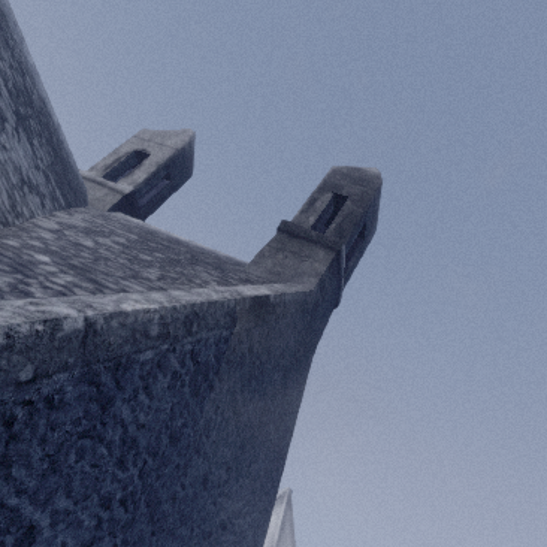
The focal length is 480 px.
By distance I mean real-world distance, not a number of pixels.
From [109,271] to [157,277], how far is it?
66 centimetres

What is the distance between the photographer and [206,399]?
5455 mm

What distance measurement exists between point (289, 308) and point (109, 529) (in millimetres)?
3534

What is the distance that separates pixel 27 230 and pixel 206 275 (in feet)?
8.01

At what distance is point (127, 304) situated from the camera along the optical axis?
3.64m

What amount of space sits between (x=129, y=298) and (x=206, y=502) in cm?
437

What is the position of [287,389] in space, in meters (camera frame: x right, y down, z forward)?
(0.24, 1.97, 8.80)

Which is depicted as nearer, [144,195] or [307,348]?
[307,348]

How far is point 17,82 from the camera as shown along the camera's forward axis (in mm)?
7599

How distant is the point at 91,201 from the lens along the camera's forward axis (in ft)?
37.0

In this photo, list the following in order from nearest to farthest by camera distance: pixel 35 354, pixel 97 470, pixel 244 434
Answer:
pixel 35 354
pixel 97 470
pixel 244 434

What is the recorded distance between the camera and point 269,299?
20.8ft

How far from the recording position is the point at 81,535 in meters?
4.08

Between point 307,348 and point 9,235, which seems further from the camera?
point 307,348

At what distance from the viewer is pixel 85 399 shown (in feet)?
10.9

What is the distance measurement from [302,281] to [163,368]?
14.8 ft

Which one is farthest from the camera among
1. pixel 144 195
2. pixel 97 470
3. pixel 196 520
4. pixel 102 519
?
pixel 144 195

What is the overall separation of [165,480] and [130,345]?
7.60ft

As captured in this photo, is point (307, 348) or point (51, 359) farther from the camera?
point (307, 348)

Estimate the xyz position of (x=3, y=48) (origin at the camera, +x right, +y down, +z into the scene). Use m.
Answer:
(-4.39, -3.67, 7.31)

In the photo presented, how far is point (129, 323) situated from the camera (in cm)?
355

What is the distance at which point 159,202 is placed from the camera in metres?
12.9

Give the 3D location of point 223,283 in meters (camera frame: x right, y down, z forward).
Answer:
(-0.72, 0.10, 6.93)
